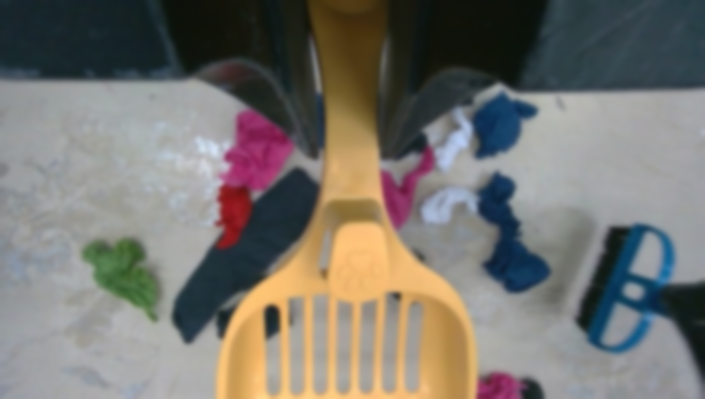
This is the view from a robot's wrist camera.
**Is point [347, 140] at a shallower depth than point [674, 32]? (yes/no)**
No.

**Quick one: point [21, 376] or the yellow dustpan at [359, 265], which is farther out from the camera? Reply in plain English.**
It's point [21, 376].

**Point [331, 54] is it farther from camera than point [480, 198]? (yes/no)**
No.

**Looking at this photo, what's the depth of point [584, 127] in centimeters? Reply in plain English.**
32.7cm, roughly.

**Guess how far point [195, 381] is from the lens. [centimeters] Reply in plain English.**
Estimated at 32.4cm.

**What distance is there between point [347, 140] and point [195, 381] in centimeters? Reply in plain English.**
Close to 30.9cm.

